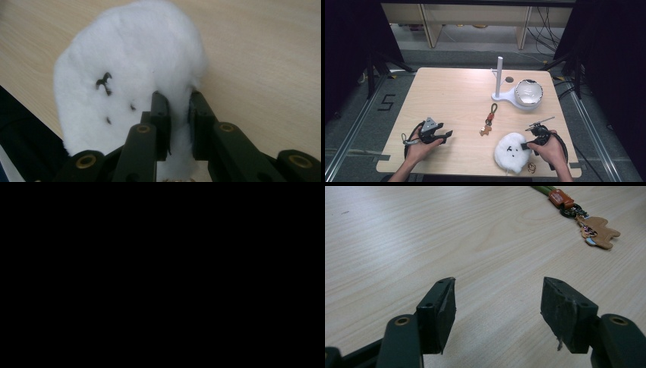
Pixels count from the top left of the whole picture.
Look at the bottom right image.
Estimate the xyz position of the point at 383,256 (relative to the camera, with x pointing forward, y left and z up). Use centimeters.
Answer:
(15.8, 9.9, 1.9)

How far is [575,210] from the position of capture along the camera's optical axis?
0.709ft

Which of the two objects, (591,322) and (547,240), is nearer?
(591,322)

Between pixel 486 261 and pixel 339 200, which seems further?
pixel 339 200

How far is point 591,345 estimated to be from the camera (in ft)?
0.218

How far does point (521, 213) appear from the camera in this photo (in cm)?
21.8

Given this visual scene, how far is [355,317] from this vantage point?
11.9 cm

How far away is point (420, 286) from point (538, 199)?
0.696ft

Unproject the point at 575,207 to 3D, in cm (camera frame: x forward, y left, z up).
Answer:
(22.1, -12.1, 9.5)

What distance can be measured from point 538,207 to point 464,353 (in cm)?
21.2

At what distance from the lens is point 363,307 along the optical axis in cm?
12.4

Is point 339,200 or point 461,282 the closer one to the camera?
point 461,282

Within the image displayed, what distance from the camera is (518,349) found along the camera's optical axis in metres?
0.112

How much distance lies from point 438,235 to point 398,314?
0.318 feet

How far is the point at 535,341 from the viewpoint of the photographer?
11.6 cm

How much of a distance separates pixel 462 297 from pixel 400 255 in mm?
78

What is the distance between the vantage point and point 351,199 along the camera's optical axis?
0.717ft

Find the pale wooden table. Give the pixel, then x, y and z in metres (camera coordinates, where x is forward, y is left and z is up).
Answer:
[438, 235], at (0.182, 0.052, 0.047)
